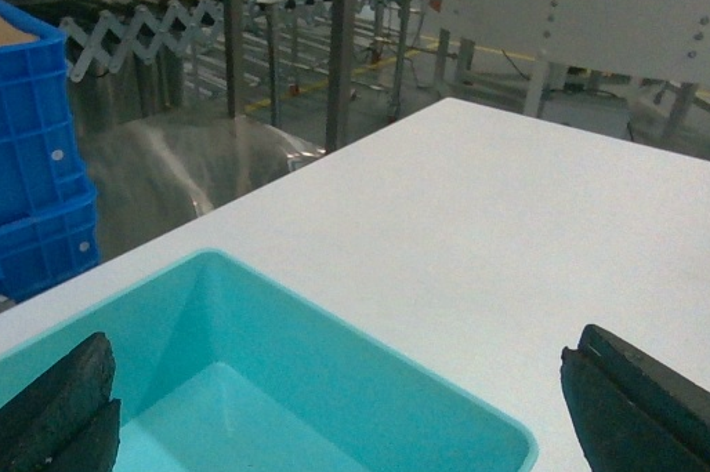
How much more must the gripper move forward for its fingers to be level with the blue box at pixel (271, 420) in inches?
7.1 in
Relative to the hand, does the blue box at pixel (271, 420) fall on the left or right?
left
